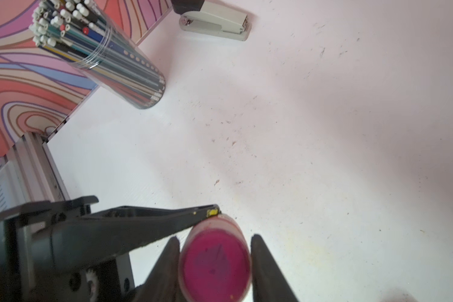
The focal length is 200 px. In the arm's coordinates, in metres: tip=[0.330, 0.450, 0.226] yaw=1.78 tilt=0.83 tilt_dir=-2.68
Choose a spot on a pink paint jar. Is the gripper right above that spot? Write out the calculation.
Pink paint jar: pixel (215, 274)
Going straight down, the gripper lands at: (218, 247)
Offset right in the image ≈ 0.001 m
Offset up in the image ≈ -0.007 m
Image right, in the arm's axes = (cos(yaw), sin(yaw)) = (cos(1.78), sin(1.78)) = (-0.208, 0.978)
Image up, in the arm's axes = (-sin(yaw), cos(yaw)) = (-0.978, -0.208)
Move = offset right × image right + offset up × image up = 0.001 × (-0.208, 0.978) + (-0.007) × (-0.978, -0.208) = (0.007, 0.002) m
Target = tip + move = (0.330, 0.450) + (0.007, 0.002) = (0.337, 0.452) m
Length of the move = √(0.007² + 0.002²) = 0.007 m
Lined up (within 0.02 m)? 0.007 < 0.02, so yes
